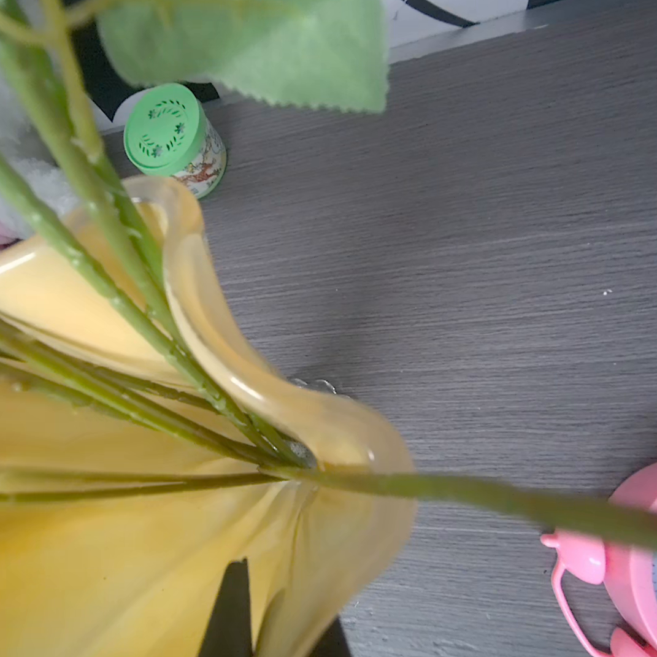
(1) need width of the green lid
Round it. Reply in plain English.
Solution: I'd put it at 7 cm.
